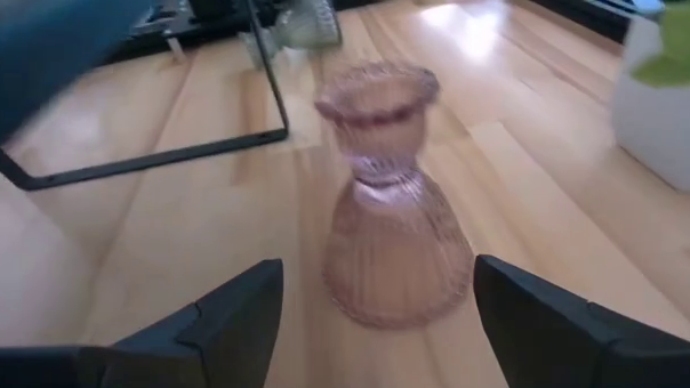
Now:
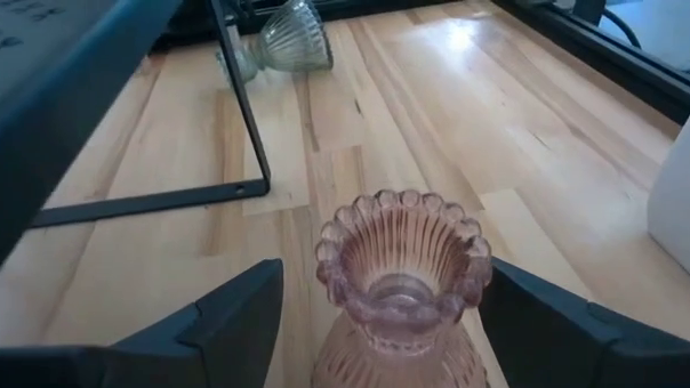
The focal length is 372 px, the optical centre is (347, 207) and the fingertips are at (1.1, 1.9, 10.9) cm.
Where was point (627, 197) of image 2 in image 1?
[601, 121]
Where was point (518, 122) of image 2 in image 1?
[506, 72]
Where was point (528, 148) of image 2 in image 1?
[514, 91]
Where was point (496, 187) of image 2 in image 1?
[483, 120]
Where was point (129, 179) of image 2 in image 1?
[171, 139]
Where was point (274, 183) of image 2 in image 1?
[292, 131]
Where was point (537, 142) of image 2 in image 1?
[523, 85]
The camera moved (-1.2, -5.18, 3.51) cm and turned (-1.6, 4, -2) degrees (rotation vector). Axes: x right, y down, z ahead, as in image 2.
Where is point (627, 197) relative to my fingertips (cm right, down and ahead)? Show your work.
In image 1: (601, 121)
Lens distortion: small
Corrected for the turn = (601, 121) rotated by (1.6, -4, 2) degrees = (569, 122)
Parallax in y = 122 − 197 = -75 px
Pixels from centre = 122 − 207 = -85 px
Depth = (focal length × move down − pixels from centre × move ahead) ÷ parallax = (372 × (-5.18) − (-85) × 3.51) ÷ (-75) = (-1926.96 − (-298.35)) ÷ (-75) = -1628.61 ÷ (-75) = 21.7 cm
Right of the camera ≈ 16.5 cm
Down from the camera ≈ -0.6 cm
Offset = (right, down, depth) − fingertips = (16.5, -0.6, 21.7) − (1.1, 1.9, 10.9) = (15.4, -2.5, 10.8) cm
Between the fingers? no
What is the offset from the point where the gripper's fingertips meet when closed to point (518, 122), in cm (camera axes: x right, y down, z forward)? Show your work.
In image 1: (506, 72)
Lens distortion: small
Corrected for the turn = (506, 72) rotated by (1.6, -4, 2) degrees = (482, 69)
Parallax in y = 69 − 122 = -53 px
Pixels from centre = 69 − 207 = -138 px
Depth = (focal length × move down − pixels from centre × move ahead) ÷ parallax = (372 × (-5.18) − (-138) × 3.51) ÷ (-53) = (-1926.96 − (-484.38)) ÷ (-53) = -1442.58 ÷ (-53) = 27.2 cm
Right of the camera = (x − centre x) × depth ÷ focal length = (518 − 347) × 27.2 ÷ 372 = 12.5 cm
Down from the camera = (y − centre y) × depth ÷ focal length = (122 − 207) × 27.2 ÷ 372 = -6.2 cm
Offset = (right, down, depth) − fingertips = (12.5, -6.2, 27.2) − (1.1, 1.9, 10.9) = (11.4, -8.1, 16.3) cm
Between the fingers? no
